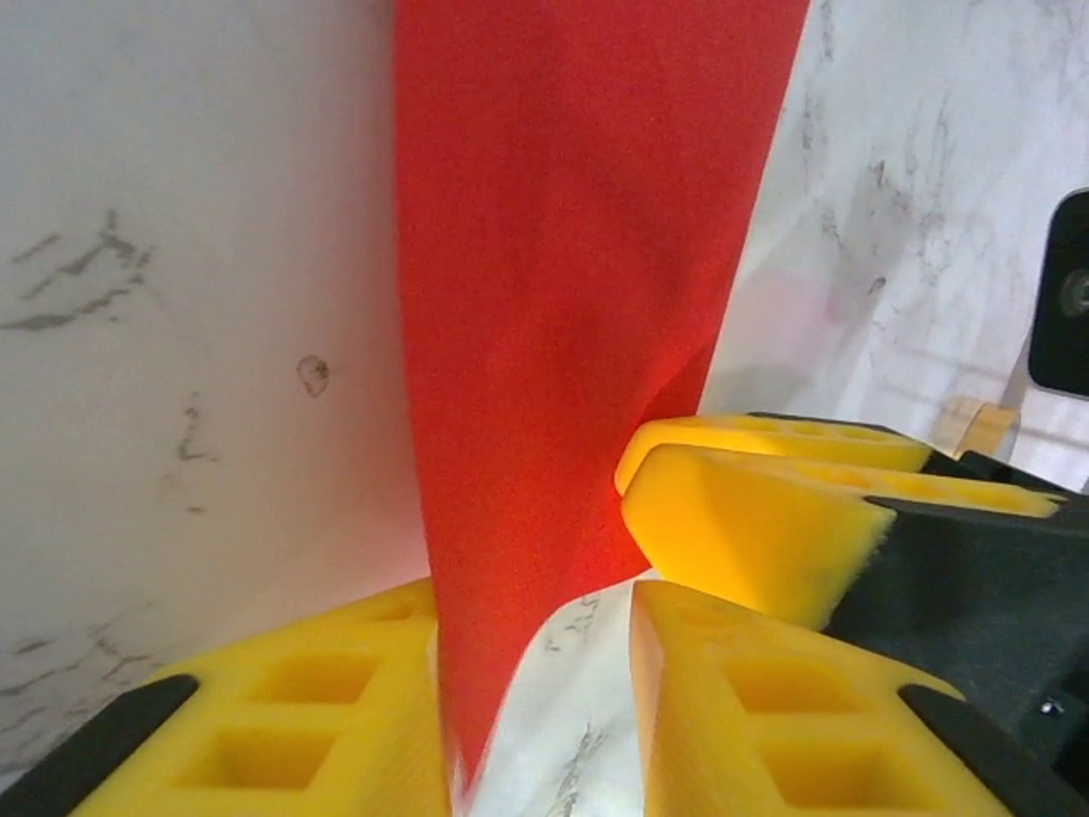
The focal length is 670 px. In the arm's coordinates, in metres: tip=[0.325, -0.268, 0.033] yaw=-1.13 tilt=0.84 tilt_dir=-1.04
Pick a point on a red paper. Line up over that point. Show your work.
Red paper: pixel (584, 140)
Going straight down, the gripper lands at: (467, 559)
Offset right in the picture ≈ 0.028 m
Offset up in the picture ≈ 0.061 m
Picture right, in the arm's axes = (cos(yaw), sin(yaw)) = (cos(-1.13), sin(-1.13)) = (0.427, -0.904)
Picture up, in the arm's axes = (-sin(yaw), cos(yaw)) = (0.904, 0.427)
Move = offset right · picture right + offset up · picture up = 0.028 · (0.427, -0.904) + 0.061 · (0.904, 0.427) = (0.067, 0.001) m
Goal = tip + move = (0.325, -0.268) + (0.067, 0.001) = (0.392, -0.267) m
Length of the move = √(0.067² + 0.001²) = 0.067 m
Lined up before moving (within 0.02 m)? 0.067 ≥ 0.02, so no
